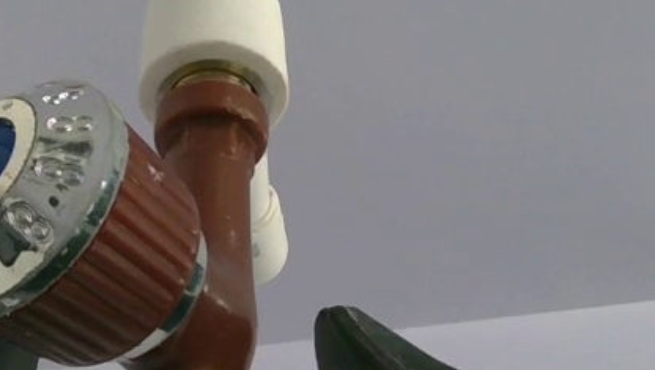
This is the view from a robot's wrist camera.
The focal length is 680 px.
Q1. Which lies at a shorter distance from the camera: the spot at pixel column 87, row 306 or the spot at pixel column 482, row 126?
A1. the spot at pixel column 87, row 306

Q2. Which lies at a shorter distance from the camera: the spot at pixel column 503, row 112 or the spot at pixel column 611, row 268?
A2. the spot at pixel column 503, row 112

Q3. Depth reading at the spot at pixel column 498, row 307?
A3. approx. 70.2 cm

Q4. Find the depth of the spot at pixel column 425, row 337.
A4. approx. 68.6 cm

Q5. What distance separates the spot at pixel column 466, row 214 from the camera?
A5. approx. 62.7 cm

